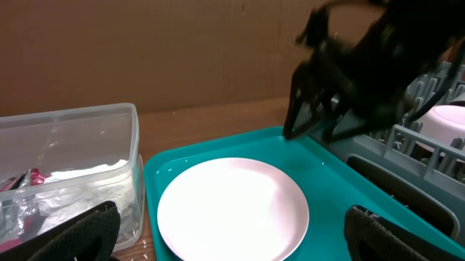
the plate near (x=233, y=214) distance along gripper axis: 15.3 cm
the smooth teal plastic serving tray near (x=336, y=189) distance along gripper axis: 20.3 cm
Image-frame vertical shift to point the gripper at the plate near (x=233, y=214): Down
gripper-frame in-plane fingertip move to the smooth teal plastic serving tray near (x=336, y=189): Right: 15.3 cm and down: 15.8 cm
